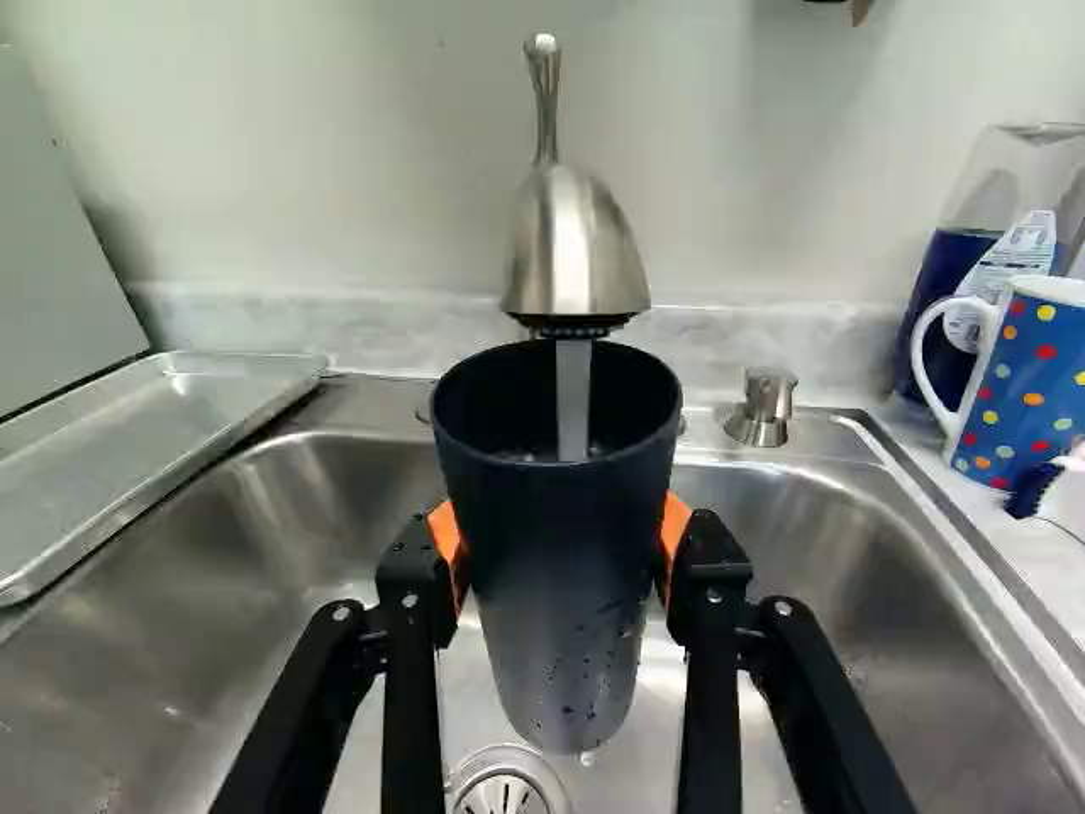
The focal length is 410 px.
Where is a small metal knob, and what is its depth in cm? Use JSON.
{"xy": [767, 409], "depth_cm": 34.3}
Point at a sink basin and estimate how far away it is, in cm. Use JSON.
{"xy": [307, 562], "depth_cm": 41.4}
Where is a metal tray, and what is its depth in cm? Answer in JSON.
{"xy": [155, 433], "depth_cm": 38.8}
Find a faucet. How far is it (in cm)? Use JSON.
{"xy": [575, 255], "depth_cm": 12.8}
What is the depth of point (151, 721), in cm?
28.2
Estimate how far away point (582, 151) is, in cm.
37.0
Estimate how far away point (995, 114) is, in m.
0.32
